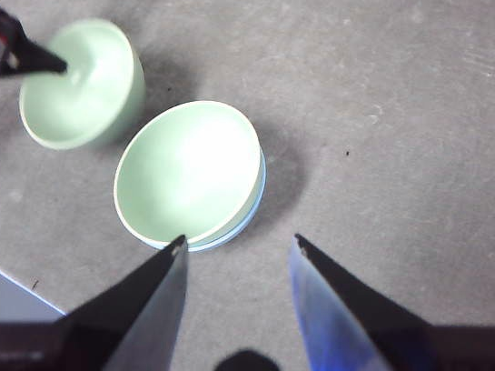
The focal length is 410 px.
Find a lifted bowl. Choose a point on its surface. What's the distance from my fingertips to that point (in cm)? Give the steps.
Where the fingertips would meet: at (240, 245), depth ≈ 13.4 cm
Lifted bowl: at (80, 85), depth ≈ 47.0 cm
Forward = object depth − fingertip depth = 47.0 − 13.4 = 33.6 cm
Right of the fingertips ≈ -18.3 cm
Down from the fingertips ≈ -11.7 cm
Total distance = √(forward² + right² + down²) = √(33.6² + (-18.3)² + (-11.7)²) = 40.0 cm
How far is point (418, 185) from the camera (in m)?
0.38
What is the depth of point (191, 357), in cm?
34.9
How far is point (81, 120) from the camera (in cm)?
45.3
